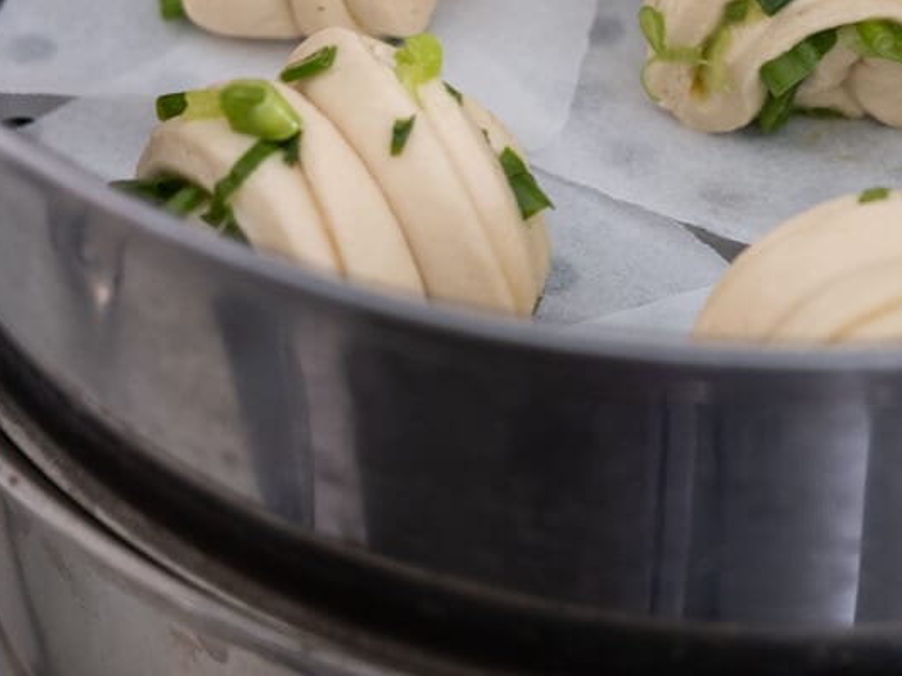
### Find the distance between the uncooked dough roll @ (359, 175) and the camera.
1) 11.0 inches
2) 19.4 inches
2

